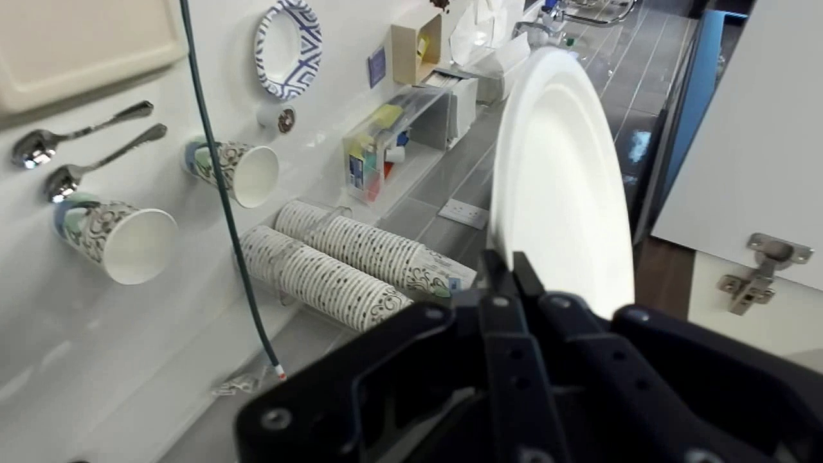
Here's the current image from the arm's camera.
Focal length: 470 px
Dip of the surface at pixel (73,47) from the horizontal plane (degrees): 1
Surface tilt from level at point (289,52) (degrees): 1
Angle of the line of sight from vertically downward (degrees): 71
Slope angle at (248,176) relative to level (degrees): 3
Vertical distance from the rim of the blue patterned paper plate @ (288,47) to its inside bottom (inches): 0.9
